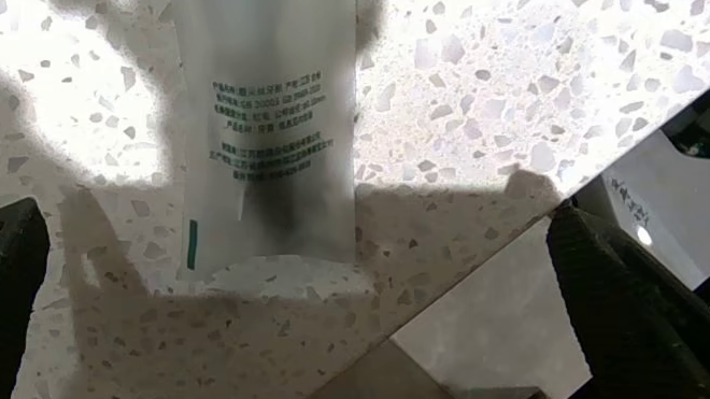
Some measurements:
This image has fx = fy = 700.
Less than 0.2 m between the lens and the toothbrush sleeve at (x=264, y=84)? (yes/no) Yes.
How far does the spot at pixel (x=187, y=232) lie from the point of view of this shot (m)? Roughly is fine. About 0.13 m.
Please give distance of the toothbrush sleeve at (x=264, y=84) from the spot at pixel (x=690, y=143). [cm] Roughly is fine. Close to 83 cm.
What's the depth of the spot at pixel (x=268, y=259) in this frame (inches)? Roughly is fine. Around 6 in.
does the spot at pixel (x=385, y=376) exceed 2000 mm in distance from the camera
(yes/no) No.
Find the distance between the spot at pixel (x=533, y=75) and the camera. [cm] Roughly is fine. That's 14 cm.
